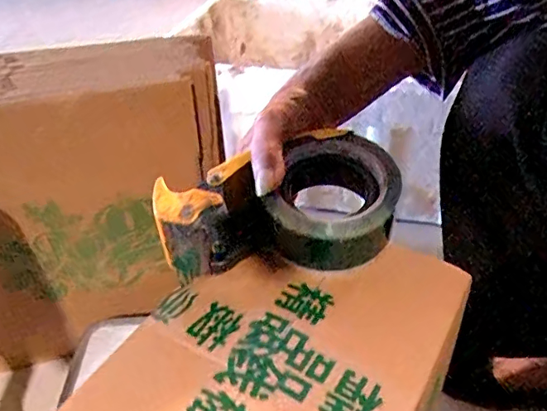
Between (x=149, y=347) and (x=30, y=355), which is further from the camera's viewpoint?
(x=30, y=355)

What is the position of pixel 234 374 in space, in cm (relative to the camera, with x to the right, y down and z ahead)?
(-2.4, 10.3, 32.0)

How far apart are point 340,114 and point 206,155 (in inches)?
7.61

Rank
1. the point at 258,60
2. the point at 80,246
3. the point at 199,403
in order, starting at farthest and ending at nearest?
the point at 258,60 → the point at 80,246 → the point at 199,403

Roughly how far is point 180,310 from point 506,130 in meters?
0.311

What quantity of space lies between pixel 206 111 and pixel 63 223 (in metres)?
0.183

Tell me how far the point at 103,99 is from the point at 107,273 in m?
0.220

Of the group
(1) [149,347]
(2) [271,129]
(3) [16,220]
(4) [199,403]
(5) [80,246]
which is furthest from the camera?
(5) [80,246]

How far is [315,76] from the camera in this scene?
0.400 meters

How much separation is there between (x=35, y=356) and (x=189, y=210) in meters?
0.421

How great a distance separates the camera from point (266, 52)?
1040 mm

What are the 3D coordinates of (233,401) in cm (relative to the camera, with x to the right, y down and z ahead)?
(-2.3, 11.3, 30.5)

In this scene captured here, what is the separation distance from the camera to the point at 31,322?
0.597 meters

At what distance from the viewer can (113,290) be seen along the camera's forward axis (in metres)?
0.616

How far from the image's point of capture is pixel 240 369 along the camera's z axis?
1.059 feet

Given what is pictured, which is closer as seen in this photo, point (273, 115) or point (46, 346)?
point (273, 115)

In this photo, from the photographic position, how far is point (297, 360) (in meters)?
0.328

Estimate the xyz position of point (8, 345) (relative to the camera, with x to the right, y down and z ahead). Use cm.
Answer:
(-30.7, 16.3, 61.0)

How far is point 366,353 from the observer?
0.328 m

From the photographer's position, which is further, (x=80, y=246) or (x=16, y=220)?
(x=80, y=246)

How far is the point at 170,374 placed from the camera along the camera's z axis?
321 millimetres

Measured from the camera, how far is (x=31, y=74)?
481mm
